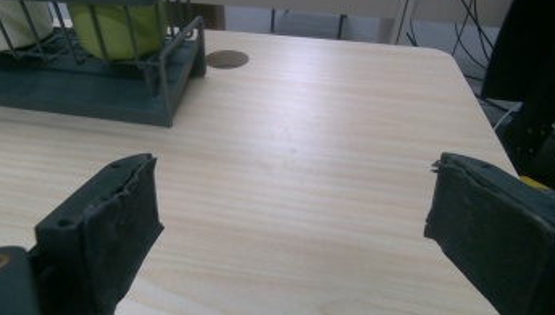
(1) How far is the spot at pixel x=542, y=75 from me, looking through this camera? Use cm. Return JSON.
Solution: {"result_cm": 114.2}
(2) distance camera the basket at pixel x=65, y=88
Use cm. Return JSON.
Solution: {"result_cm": 28.8}
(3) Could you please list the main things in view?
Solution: A table, a wire rack holding cups or bowls, gripper fingers and some cables.
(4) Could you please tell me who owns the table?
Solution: Sorry, the photo can't show that.
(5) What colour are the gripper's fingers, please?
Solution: Black or dark grey.
